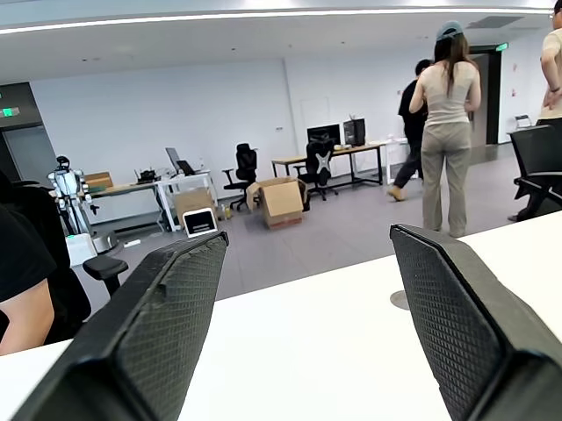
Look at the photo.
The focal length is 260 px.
Do you think point [277, 391] or point [446, 252] is closer to the camera?
=> Point [446, 252], by the look of it.
So how far away from us is point [202, 250] in this picture in centimetres? Roughly is fine.
=> Somewhere near 8 centimeters.
Give me the depth of point [470, 385]. (Unit: centimetres) Roughly is fine.
=> Point [470, 385] sits about 6 centimeters away.
Which is farther from the spot the photo was taken from, point [357, 366] or point [198, 355]?
=> point [357, 366]
